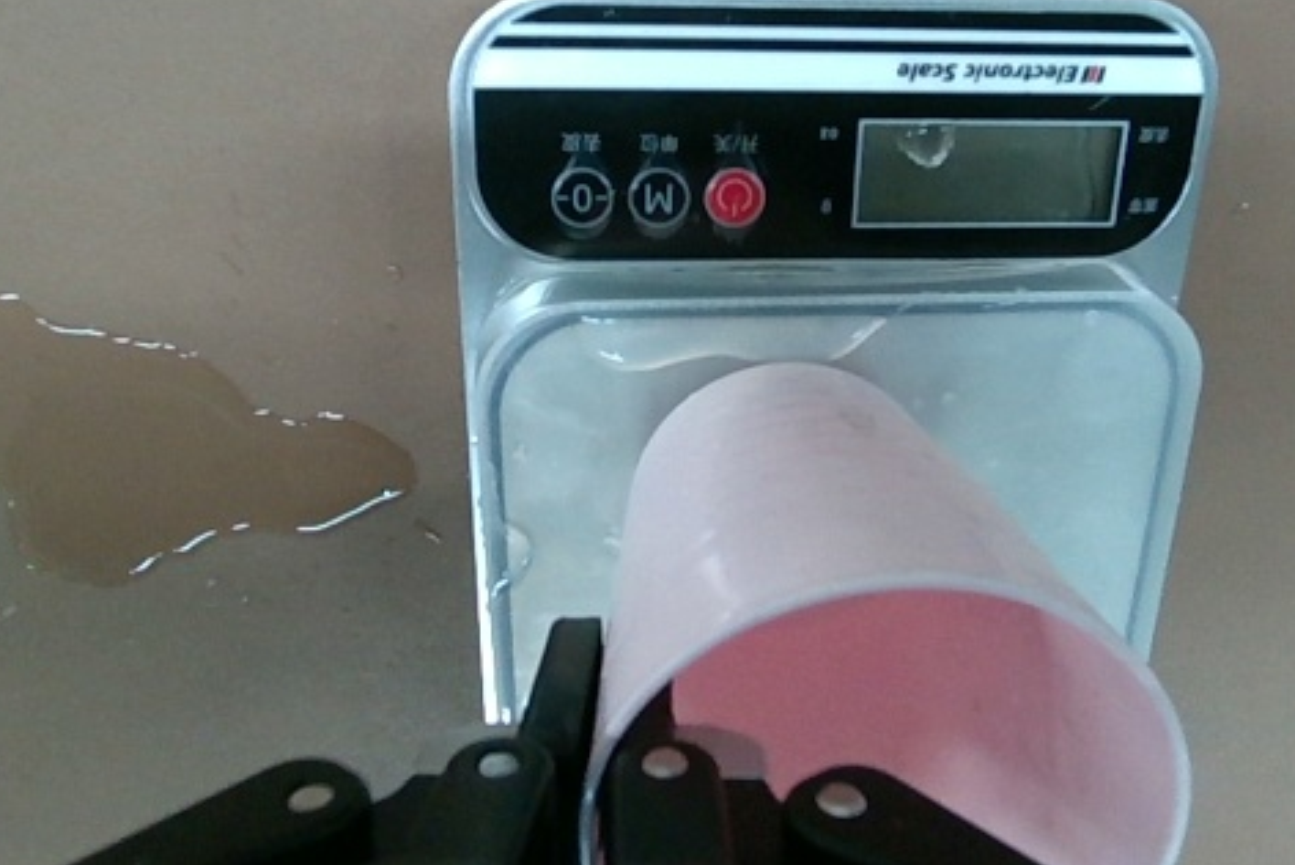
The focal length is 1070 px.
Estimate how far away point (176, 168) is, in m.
0.213
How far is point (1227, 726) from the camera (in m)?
0.288
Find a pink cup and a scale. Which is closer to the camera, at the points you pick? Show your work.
Pink cup: at (805, 479), depth ~ 14.6 cm
Scale: at (920, 190), depth ~ 20.4 cm
Depths: 14.6 < 20.4
Answer: pink cup
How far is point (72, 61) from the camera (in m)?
0.205
